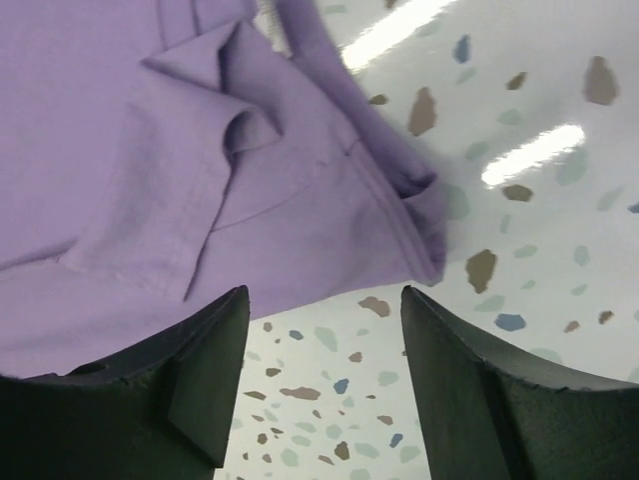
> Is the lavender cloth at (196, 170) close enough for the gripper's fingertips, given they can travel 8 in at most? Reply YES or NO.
YES
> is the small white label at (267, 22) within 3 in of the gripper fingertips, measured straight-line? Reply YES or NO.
NO
